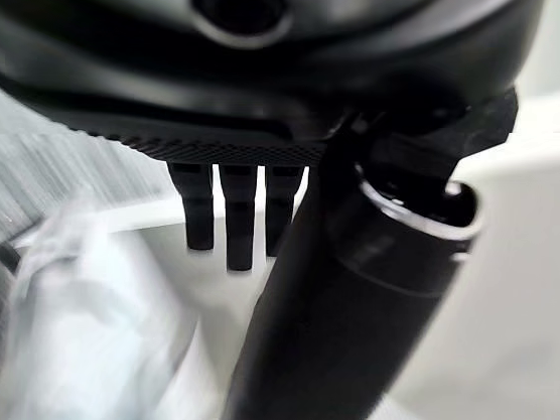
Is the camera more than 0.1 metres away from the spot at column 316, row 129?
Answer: no
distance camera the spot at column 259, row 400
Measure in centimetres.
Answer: 9.4
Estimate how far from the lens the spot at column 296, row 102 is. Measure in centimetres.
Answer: 6.2
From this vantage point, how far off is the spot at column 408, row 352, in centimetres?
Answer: 8.4
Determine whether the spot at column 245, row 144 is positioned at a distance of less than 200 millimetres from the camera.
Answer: yes
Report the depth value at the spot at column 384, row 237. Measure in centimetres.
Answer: 7.0
